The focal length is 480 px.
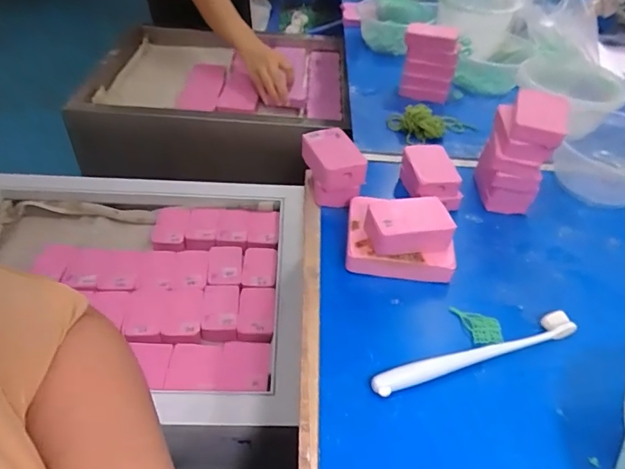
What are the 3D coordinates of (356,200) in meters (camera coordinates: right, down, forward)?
(0.044, -0.034, 0.480)

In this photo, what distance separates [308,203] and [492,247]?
0.633ft

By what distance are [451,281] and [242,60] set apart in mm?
735

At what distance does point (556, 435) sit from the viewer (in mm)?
340

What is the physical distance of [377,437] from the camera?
33.0 cm

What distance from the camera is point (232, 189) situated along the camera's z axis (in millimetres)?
769

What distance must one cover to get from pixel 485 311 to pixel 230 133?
0.537m

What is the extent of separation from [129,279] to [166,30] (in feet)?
2.223

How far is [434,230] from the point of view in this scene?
417mm

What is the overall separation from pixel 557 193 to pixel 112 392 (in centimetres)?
50.5

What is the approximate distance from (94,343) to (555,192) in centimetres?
50.5

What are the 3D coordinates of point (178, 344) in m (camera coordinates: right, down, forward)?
(-0.161, 0.132, 0.578)

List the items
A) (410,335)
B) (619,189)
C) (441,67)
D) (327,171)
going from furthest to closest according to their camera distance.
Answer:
(441,67) → (619,189) → (327,171) → (410,335)

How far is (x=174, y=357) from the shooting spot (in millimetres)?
566

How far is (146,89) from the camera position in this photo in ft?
3.354

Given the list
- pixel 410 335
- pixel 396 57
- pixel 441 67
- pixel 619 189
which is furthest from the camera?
pixel 396 57

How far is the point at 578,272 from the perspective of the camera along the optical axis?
0.459 meters

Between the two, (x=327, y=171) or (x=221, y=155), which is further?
(x=221, y=155)

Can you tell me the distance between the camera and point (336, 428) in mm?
334

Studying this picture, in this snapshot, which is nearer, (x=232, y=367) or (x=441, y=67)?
(x=232, y=367)

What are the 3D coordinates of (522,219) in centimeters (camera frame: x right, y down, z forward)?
(22.3, -1.6, 51.1)

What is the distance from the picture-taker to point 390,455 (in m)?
0.321

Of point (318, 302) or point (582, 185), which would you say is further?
point (582, 185)
